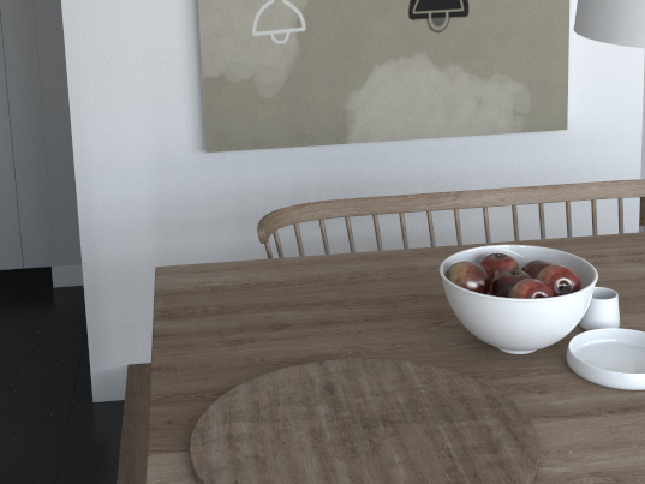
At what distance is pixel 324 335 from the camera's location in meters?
2.34

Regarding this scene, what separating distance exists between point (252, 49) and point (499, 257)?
1585 millimetres

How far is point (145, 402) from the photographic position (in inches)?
145

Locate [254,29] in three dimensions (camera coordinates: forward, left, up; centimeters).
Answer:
(357, 23, 73)

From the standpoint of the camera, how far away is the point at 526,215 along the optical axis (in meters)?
3.99

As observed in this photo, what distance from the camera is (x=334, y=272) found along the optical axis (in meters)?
2.70

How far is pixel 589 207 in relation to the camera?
4.02 metres

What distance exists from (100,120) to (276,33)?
27.2 inches

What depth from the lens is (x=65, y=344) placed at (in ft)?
14.7

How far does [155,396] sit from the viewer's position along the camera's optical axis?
209cm

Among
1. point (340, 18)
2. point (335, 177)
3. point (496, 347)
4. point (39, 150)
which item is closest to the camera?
point (496, 347)

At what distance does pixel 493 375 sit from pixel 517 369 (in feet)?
0.18

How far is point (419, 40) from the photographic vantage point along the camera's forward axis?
144 inches

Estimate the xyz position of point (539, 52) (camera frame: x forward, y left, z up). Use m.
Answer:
(3.74, -0.77, 0.67)

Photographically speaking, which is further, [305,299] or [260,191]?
[260,191]

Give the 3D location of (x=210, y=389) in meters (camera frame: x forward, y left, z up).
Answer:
(2.11, 0.22, -0.28)

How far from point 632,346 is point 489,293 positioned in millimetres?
305

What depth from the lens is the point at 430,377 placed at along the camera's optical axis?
2.10 meters

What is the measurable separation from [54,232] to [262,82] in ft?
5.92

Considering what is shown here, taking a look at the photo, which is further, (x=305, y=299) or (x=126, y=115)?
(x=126, y=115)

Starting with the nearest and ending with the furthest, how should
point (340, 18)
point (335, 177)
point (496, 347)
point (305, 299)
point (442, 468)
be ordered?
point (442, 468), point (496, 347), point (305, 299), point (340, 18), point (335, 177)

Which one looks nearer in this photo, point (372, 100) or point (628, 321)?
point (628, 321)

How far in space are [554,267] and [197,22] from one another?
186 cm
